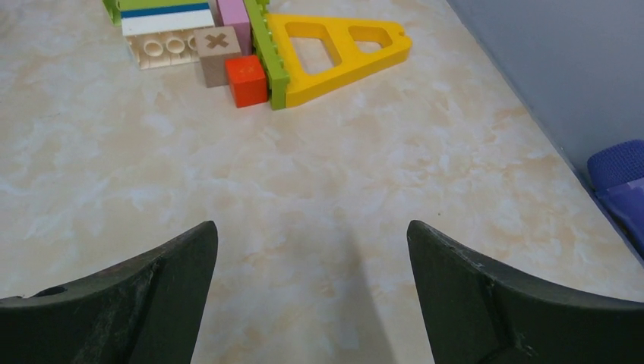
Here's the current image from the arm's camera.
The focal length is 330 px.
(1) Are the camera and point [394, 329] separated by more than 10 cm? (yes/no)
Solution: Yes.
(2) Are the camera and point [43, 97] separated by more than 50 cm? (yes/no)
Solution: No.
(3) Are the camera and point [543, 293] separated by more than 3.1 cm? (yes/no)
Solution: Yes.
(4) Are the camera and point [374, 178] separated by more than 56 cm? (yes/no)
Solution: No.
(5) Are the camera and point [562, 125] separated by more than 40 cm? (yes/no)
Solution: No.
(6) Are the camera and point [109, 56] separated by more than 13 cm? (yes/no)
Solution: Yes.
